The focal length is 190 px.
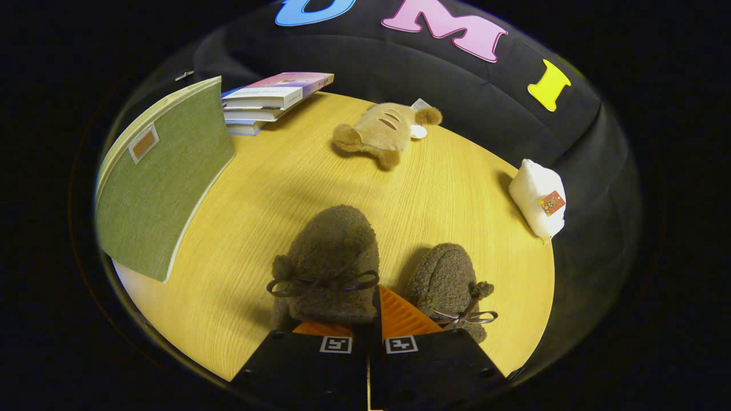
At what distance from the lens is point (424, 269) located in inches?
6.56

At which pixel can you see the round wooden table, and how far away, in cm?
(274, 188), 23.9 cm

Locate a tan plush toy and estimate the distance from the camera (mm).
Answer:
(386, 131), 271 mm

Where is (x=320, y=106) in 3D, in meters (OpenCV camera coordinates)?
(-0.126, -0.310, 0.391)

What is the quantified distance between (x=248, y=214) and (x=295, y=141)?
0.583 feet

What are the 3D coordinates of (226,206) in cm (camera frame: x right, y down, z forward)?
(-20.3, -1.1, 20.7)

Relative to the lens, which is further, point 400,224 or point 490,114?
point 490,114

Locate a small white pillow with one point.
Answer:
[537,197]

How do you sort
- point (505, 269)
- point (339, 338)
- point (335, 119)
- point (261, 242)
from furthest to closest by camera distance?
1. point (335, 119)
2. point (505, 269)
3. point (261, 242)
4. point (339, 338)

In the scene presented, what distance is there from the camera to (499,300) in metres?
0.217

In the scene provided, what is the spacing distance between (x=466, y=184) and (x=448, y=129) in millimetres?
333

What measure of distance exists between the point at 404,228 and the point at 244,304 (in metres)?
0.234

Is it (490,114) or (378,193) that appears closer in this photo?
(378,193)

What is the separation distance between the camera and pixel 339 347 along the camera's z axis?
0.059 m

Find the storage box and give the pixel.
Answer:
[163,177]

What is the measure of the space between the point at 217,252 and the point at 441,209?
13.07 inches

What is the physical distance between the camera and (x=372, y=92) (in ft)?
1.576

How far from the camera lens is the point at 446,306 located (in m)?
0.134

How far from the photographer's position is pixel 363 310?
0.094 m

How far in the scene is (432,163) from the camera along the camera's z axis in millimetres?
345

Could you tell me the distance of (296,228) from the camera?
0.711ft
